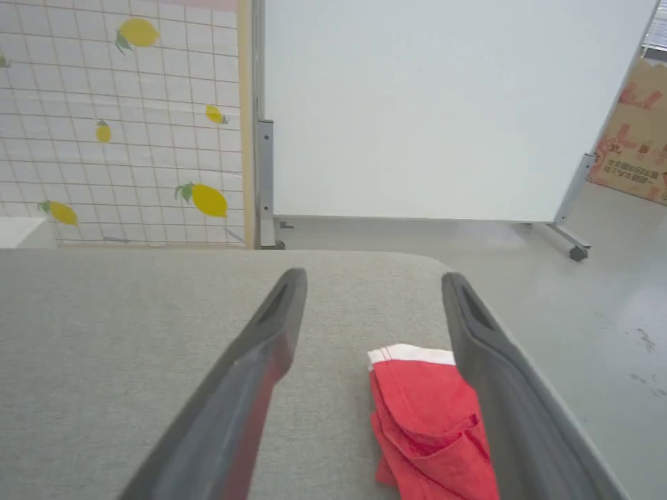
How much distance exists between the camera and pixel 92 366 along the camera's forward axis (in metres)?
0.266

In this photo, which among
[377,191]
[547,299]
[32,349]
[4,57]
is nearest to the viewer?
[32,349]

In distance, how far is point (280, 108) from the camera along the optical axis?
0.931 meters

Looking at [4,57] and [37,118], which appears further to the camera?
[37,118]

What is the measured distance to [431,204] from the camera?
115.5 centimetres

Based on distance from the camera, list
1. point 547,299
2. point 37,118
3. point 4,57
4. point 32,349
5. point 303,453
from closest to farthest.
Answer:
point 303,453 < point 32,349 < point 4,57 < point 37,118 < point 547,299

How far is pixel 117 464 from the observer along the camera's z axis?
8.29 inches

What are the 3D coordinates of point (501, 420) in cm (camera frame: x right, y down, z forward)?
(3.3, 3.4, 6.6)

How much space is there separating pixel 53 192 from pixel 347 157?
731mm

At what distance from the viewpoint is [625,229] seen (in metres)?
1.409

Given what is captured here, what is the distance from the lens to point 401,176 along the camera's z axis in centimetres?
108.4

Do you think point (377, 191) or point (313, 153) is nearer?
point (313, 153)

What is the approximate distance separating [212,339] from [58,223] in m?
0.817

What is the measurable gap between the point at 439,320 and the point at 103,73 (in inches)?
31.62

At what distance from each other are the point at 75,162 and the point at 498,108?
3.678 feet

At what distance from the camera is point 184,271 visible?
380mm

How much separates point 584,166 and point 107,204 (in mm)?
1466

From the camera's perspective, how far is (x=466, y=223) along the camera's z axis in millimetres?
1310

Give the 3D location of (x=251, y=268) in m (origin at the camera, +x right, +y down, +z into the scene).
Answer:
(-0.092, 0.021, 0.399)

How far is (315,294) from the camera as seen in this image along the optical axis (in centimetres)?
37.0

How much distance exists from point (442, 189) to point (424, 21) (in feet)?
1.609

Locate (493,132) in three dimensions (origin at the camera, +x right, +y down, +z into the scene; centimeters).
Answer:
(50.5, -37.1, 104.2)

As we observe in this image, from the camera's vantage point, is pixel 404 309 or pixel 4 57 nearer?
pixel 404 309
